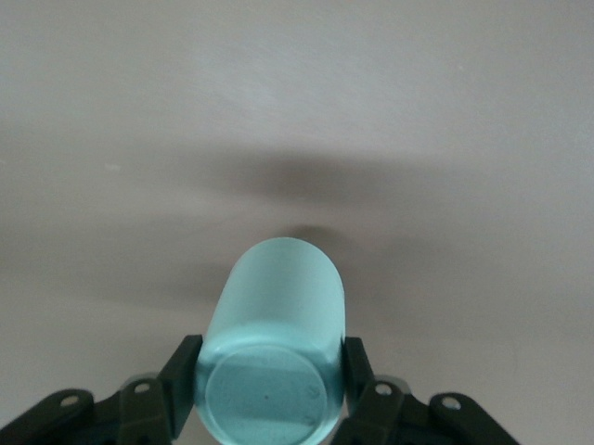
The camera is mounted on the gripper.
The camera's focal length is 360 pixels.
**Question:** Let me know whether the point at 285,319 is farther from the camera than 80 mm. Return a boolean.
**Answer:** true

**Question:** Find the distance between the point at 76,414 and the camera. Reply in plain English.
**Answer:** It's about 100 mm away.

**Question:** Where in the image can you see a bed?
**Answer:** The camera can't see the bed from here.

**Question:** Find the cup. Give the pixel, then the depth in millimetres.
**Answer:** 277,343, 125 mm

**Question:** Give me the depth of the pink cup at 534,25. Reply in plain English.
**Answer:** I can't see the pink cup here.

